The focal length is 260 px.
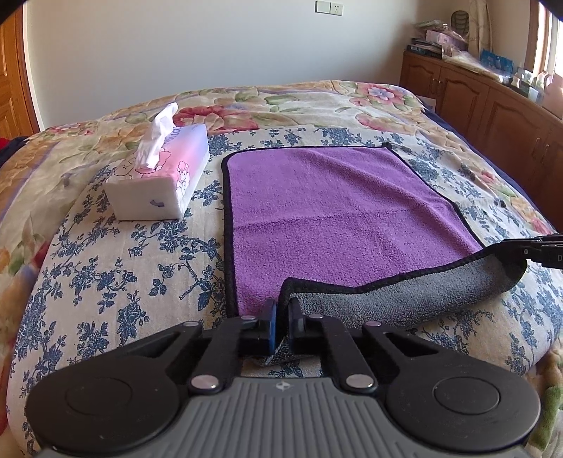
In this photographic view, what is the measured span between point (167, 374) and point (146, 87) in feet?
5.341

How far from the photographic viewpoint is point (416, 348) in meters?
0.075

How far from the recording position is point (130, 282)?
7.74 inches

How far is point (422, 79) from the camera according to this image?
1216mm

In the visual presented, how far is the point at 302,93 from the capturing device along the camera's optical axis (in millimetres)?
687

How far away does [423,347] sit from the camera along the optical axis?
74 mm

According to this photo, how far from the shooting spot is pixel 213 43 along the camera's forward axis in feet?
3.568

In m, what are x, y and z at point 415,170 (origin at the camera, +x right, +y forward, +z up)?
(0.208, 0.366, 0.116)

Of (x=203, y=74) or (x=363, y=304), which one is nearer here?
(x=363, y=304)

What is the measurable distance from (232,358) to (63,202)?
0.444 m

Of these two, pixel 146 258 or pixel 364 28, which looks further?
pixel 364 28

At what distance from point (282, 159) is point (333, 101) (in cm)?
43.7

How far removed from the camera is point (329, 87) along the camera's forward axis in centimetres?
73.8

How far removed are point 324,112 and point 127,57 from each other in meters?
1.267

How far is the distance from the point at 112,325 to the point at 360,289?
0.189 m

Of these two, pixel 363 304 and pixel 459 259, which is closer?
pixel 363 304

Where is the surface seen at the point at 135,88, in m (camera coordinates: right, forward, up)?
(-0.855, 1.134, 0.896)

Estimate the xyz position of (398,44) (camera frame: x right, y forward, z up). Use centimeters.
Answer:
(75.2, 122.8, 130.7)

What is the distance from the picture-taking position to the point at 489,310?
18.0 centimetres

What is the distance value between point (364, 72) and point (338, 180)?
153.5 centimetres

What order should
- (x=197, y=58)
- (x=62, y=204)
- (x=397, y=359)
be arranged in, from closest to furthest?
(x=397, y=359)
(x=62, y=204)
(x=197, y=58)

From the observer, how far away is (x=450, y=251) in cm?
22.8

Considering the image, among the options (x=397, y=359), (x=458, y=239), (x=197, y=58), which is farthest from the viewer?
(x=197, y=58)
